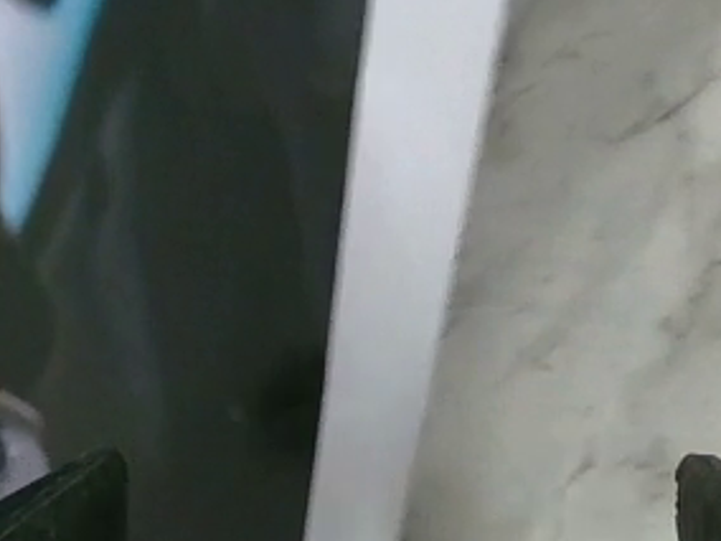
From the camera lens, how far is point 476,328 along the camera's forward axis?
0.244 m

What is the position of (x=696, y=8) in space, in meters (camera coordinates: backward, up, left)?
(-0.244, 0.064, -0.083)

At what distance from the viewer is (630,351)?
0.237 m

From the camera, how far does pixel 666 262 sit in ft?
0.782

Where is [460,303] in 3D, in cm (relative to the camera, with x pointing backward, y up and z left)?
(-24.6, -0.8, -2.5)

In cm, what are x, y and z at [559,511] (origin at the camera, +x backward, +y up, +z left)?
(-23.6, -5.9, -4.9)

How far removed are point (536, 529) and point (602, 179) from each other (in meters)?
0.087

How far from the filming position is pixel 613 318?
0.239 m

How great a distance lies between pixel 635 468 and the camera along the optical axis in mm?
234

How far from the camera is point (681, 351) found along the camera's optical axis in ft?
0.772

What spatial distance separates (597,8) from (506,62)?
0.086 feet

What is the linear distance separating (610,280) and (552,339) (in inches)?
0.79

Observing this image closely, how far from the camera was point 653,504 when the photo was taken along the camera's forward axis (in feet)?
0.763

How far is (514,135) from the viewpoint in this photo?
9.75 inches

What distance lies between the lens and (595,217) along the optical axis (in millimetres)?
242
